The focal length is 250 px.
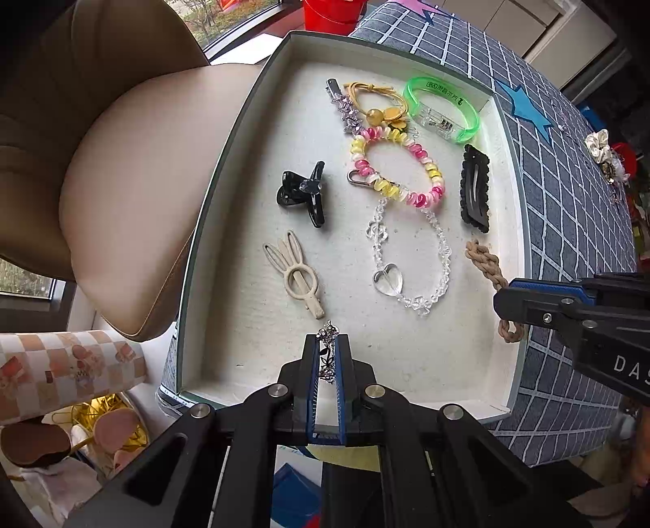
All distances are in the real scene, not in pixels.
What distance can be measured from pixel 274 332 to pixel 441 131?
20.4cm

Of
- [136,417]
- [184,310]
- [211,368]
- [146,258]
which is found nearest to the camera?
[184,310]

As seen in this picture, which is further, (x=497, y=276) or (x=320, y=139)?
(x=320, y=139)

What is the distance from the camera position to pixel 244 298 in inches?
5.77

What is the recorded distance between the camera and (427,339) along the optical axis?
0.15 m

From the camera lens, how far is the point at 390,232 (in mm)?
159

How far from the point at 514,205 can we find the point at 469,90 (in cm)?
13.2

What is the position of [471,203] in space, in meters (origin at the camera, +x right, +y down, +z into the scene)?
(0.109, -0.056, 0.162)

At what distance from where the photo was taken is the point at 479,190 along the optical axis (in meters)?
0.17

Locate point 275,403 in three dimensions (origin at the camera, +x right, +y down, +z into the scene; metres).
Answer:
(-0.017, 0.041, 0.074)

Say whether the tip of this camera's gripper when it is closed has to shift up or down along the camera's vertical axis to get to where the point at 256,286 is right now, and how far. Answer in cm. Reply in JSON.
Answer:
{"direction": "up", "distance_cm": 3.0}

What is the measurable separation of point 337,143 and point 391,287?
0.359 ft

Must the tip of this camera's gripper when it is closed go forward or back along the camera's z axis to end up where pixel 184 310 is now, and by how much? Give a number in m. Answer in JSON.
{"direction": "back", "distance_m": 0.019}

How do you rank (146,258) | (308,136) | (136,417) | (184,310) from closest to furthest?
(184,310)
(308,136)
(146,258)
(136,417)

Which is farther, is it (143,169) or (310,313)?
(143,169)

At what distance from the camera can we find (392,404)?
0.240 ft

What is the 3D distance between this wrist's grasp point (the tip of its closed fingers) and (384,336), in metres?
0.04

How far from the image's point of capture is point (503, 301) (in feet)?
0.38

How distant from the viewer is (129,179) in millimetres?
268

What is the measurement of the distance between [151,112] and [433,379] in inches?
21.33

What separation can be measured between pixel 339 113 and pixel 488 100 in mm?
166

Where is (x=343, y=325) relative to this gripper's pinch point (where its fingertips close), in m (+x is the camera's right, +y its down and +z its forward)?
(0.009, -0.006, 0.019)

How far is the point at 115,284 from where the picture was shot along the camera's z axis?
250 mm

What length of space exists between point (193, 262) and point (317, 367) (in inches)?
3.14

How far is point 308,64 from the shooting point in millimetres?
174

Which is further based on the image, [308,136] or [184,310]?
[308,136]

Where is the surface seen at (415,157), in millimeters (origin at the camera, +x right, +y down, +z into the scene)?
(68, -92, 169)
